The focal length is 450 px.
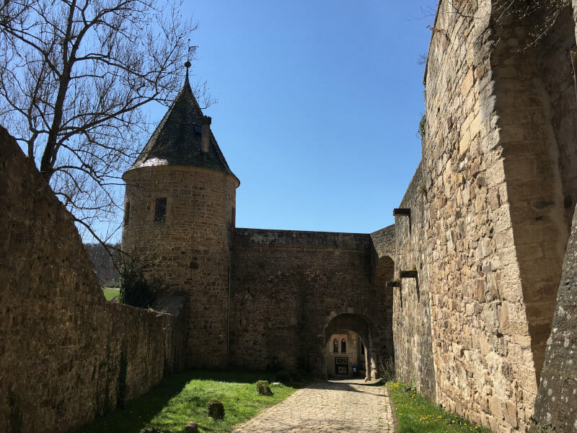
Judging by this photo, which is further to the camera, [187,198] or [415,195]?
[187,198]

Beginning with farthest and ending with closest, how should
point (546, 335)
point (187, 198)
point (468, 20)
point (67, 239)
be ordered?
point (187, 198) → point (67, 239) → point (468, 20) → point (546, 335)

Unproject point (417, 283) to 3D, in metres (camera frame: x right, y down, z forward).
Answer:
(3.01, 1.58, 10.54)

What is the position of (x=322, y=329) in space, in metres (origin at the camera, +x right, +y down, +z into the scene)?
(1.38, 4.55, 18.19)

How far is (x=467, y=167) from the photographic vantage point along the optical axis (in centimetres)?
493

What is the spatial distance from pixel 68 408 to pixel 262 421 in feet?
11.2

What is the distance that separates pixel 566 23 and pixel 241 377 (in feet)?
45.0

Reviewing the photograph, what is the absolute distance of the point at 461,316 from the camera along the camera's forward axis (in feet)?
17.6

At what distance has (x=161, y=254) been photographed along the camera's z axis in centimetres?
1614

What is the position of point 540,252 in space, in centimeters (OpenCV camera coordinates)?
(199, 28, 356)

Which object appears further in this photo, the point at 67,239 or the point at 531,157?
the point at 67,239

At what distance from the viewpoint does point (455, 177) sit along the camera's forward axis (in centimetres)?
542

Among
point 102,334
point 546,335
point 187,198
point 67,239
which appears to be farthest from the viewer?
point 187,198

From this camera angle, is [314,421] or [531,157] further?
[314,421]

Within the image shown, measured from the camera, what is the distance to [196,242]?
16.5 meters

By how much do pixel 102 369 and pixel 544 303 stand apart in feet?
21.0

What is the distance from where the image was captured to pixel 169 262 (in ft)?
53.2

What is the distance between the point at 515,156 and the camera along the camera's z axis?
3793mm

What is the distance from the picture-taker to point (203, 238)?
16.7m

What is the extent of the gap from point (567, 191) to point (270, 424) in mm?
6047

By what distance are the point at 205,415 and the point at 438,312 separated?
4386 mm

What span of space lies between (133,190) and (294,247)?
6727 millimetres

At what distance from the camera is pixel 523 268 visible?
141 inches
